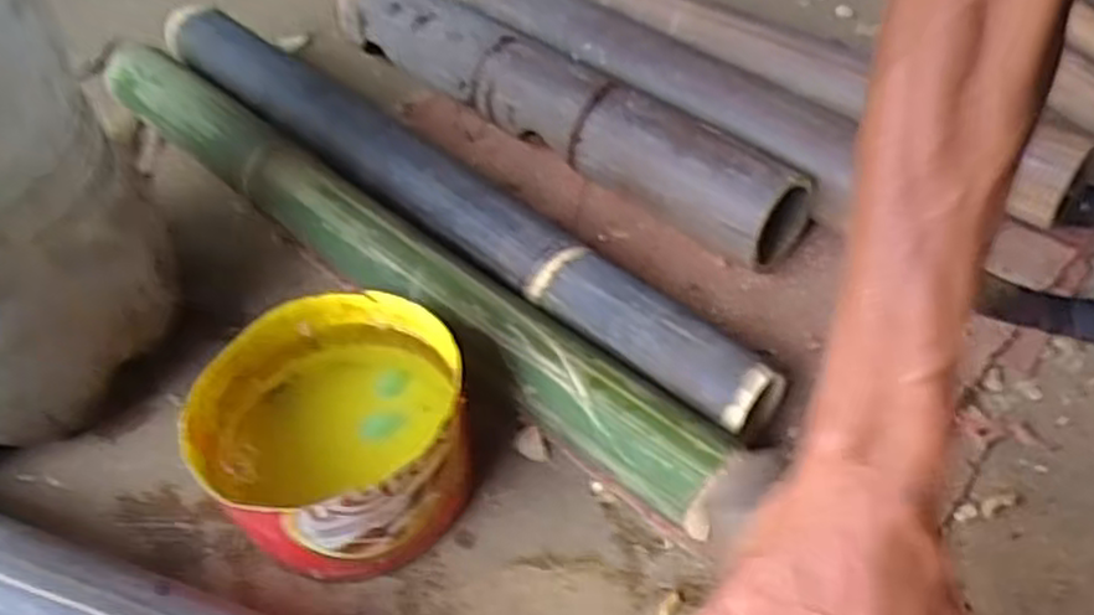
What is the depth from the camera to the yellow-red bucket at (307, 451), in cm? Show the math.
Edges: (179, 435), (469, 435)
Actual size parallel to the image plane: about 18.1 cm
Size in the image = 469 - 179 = 290 px
Focal length: about 900 px
Depth = focal length * actual size / size in the image = 900 * 18.1 / 290 = 56.2 cm
